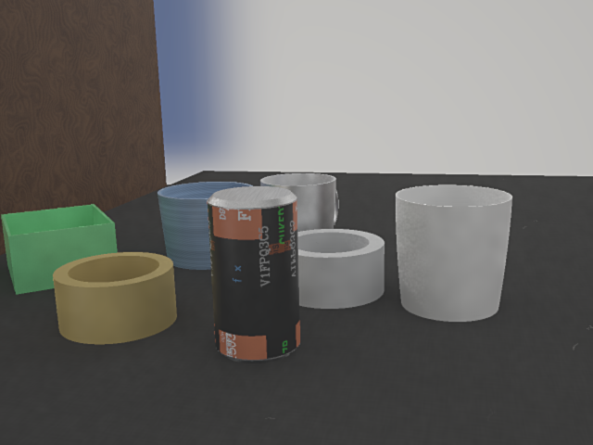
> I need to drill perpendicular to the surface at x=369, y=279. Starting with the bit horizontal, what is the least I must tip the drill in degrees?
about 0°
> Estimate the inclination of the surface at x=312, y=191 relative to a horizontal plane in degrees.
about 88°
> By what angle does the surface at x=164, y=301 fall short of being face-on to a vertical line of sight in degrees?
about 90°
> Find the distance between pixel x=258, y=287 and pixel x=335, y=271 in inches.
about 5.1 inches
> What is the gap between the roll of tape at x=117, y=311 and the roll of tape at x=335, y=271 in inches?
about 3.9 inches
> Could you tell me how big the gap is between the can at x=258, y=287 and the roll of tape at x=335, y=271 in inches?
about 2.4 inches
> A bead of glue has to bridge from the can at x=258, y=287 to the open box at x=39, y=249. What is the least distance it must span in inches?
about 8.2 inches
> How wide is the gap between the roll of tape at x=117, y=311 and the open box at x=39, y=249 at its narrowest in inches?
about 2.9 inches
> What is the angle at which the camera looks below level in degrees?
about 13°
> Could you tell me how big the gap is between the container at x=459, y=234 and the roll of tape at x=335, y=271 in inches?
about 0.6 inches
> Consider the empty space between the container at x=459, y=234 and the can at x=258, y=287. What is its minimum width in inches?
about 4.2 inches
